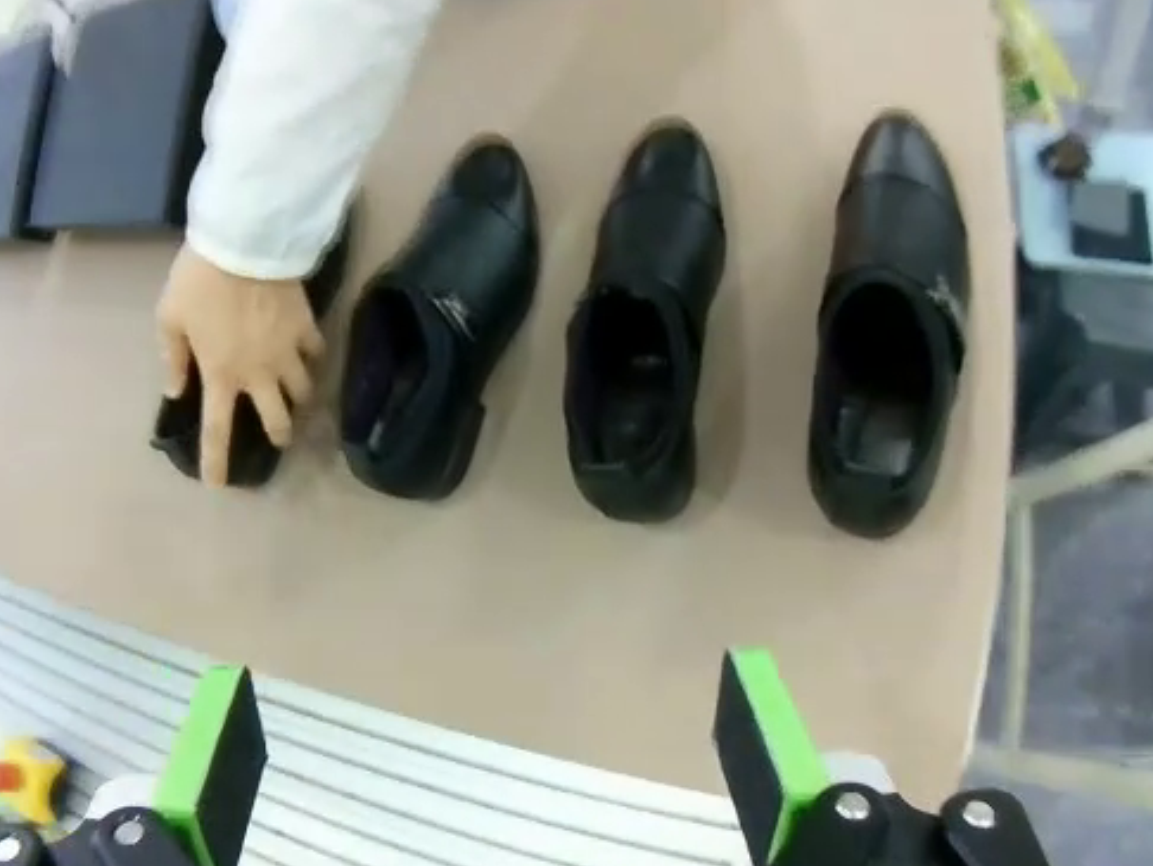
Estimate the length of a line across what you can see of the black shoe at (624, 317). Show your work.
True size ≈ 7.3 cm
Opposite edges: (575, 311), (702, 328)
Size in the image = sqrt((702 - 575)^2 + (328 - 311)^2) = 128 px
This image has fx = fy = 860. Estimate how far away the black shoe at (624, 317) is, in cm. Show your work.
Depth = focal length * true size / size in the image = 860 * 7.3 / 128 = 49.0 cm
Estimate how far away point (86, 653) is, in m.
0.882
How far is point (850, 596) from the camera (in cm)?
46.2
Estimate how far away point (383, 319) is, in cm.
54.2
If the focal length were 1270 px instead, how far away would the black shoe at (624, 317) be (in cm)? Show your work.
Depth = focal length * true size / size in the image = 1270 * 7.3 / 128 = 72.4 cm
